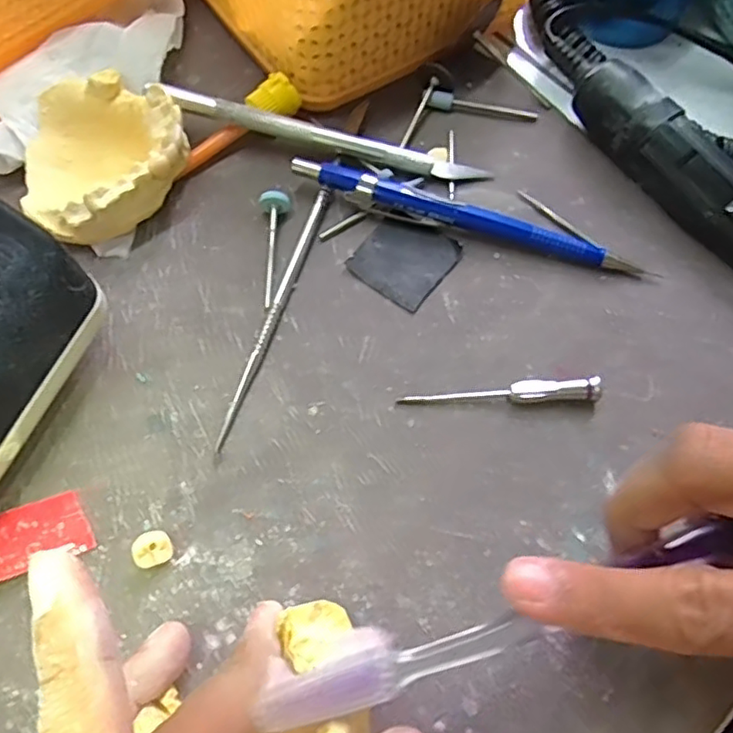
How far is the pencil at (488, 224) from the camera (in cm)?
23.4
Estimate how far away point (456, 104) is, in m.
0.261
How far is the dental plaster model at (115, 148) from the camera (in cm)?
23.2
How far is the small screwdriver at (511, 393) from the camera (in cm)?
20.9
